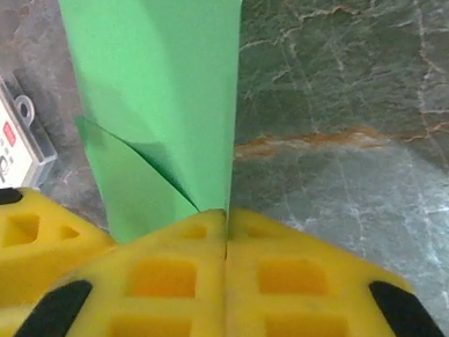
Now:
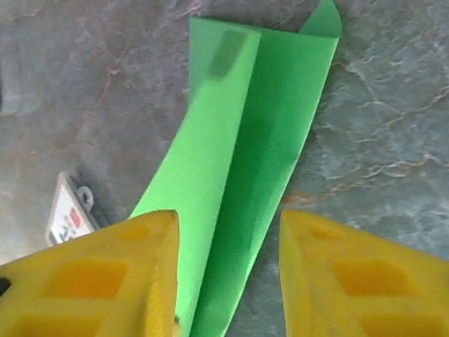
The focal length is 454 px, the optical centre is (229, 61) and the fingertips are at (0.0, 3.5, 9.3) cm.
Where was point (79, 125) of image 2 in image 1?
[21, 16]
